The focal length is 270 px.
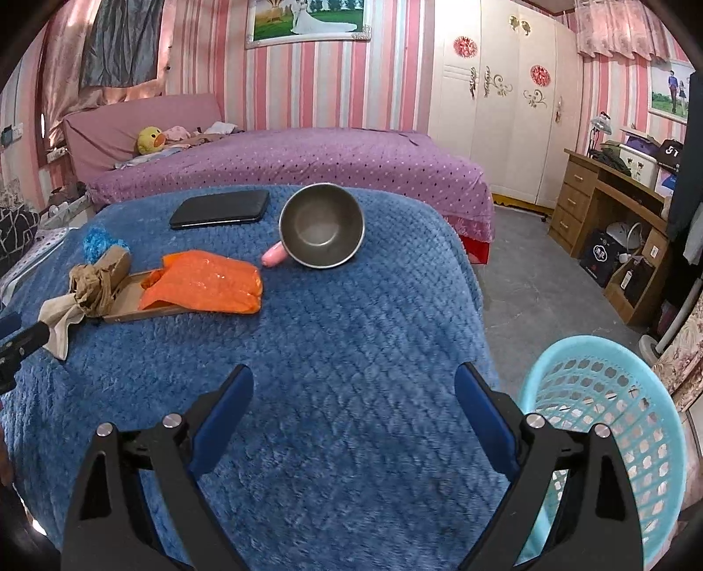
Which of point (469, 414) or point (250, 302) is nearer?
point (469, 414)

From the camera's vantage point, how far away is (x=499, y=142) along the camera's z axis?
6.130ft

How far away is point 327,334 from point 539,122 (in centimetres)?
273.1

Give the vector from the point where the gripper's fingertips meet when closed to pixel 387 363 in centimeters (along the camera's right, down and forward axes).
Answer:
(2.2, 1.3, 4.6)

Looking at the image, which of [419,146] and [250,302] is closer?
[250,302]

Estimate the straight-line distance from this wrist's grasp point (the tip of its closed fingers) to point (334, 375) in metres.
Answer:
0.043

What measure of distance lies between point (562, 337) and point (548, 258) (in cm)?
77.8

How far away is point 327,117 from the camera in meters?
2.424

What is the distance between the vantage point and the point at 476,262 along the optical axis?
1036mm

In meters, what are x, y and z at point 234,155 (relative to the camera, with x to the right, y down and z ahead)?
(-0.507, -0.576, 0.990)

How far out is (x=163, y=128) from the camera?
1.541m

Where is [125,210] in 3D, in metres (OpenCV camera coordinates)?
(-0.465, -0.160, 0.394)

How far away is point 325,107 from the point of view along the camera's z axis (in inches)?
92.86

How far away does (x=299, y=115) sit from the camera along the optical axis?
241.8 cm

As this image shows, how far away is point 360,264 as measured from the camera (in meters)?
0.258

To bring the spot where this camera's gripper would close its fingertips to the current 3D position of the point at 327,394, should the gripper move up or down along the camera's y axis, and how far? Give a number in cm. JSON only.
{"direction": "down", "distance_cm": 2.7}

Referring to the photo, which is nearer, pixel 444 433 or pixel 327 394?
pixel 444 433

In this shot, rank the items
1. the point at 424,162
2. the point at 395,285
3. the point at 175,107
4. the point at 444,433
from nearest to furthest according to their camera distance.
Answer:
1. the point at 444,433
2. the point at 395,285
3. the point at 424,162
4. the point at 175,107

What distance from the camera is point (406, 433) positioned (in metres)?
0.133

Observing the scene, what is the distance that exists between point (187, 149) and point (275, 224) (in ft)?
5.945

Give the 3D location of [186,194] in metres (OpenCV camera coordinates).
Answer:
(-0.316, -0.179, 0.424)

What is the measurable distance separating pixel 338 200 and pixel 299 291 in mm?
95

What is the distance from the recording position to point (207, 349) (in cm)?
17.8

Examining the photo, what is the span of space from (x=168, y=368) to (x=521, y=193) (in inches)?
109.55

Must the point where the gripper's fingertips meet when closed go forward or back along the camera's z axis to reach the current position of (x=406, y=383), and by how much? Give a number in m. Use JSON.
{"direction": "forward", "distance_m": 0.033}

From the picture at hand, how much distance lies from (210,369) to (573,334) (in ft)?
4.222

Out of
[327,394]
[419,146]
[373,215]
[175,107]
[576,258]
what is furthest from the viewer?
[175,107]
